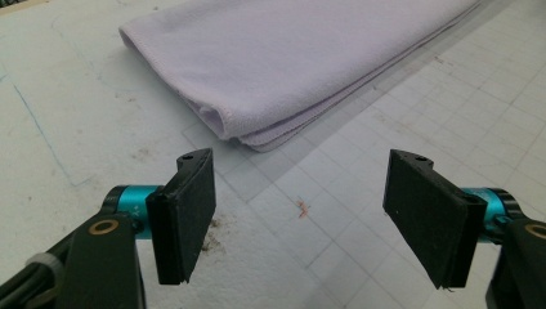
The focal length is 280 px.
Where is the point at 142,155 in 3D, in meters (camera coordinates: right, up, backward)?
(-0.084, 0.000, -0.179)

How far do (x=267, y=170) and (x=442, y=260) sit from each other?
0.11m

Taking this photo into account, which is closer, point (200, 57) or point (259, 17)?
point (200, 57)

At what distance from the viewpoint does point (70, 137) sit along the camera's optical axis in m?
0.19

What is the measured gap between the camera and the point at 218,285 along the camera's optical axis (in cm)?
13.4

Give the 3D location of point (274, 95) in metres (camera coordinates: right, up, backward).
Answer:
(0.001, 0.038, -0.183)

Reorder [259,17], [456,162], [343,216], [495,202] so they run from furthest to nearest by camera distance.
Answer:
[259,17], [456,162], [343,216], [495,202]

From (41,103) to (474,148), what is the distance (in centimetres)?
30.9

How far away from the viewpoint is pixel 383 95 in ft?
0.70

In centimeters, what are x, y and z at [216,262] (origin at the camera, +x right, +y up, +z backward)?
(-2.8, -5.4, -14.0)

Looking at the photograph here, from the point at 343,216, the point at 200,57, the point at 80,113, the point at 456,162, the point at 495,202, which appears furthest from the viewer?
the point at 200,57

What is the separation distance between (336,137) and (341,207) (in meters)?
0.05

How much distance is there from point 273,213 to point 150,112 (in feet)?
0.39

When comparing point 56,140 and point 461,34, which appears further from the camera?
point 461,34

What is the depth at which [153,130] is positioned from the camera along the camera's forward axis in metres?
0.19

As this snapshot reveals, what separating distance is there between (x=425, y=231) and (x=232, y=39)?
0.718ft

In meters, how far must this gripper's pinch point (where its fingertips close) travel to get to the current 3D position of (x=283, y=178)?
0.06

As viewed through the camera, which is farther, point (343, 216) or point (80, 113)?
point (80, 113)

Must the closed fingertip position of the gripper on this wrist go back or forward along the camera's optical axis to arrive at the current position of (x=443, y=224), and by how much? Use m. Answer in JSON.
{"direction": "back", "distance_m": 0.041}

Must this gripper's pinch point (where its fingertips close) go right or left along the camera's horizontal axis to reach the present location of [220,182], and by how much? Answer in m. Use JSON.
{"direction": "left", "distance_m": 0.041}

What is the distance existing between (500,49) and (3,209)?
391 mm

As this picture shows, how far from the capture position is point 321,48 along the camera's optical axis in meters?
0.23

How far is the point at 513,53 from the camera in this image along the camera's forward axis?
0.25m

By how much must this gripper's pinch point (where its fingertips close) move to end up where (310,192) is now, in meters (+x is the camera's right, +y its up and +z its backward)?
(0.013, -0.015, -0.050)

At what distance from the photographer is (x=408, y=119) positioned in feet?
0.65

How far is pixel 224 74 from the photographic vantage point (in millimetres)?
214

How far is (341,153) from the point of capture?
0.18 meters
